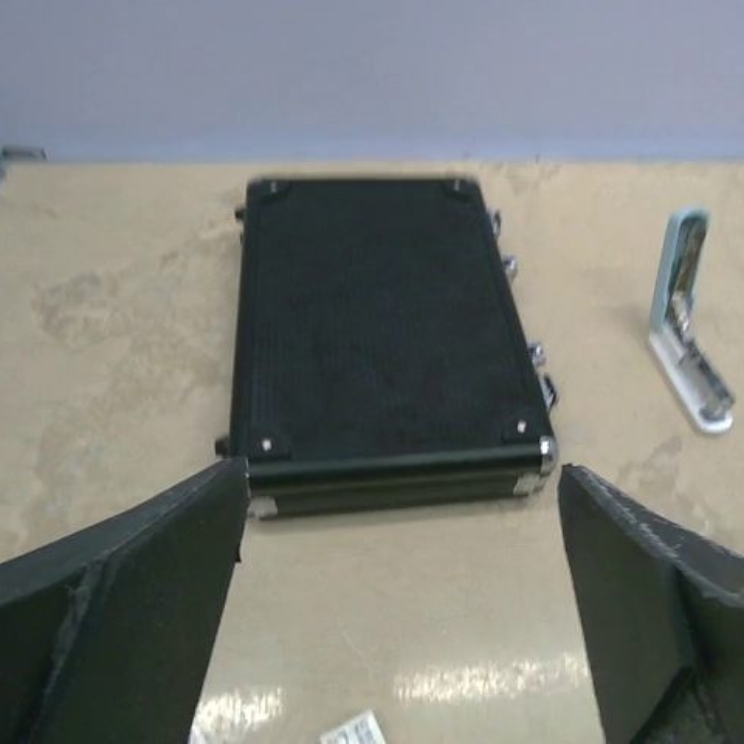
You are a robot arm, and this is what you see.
For a two-finger grasp, how wide is the black case at (386, 383)? Give it in centimetres.

About 19.8 cm.

Report the depth value at the black case at (386, 383). Give it in centimetres.

Looks like 39.6 cm.

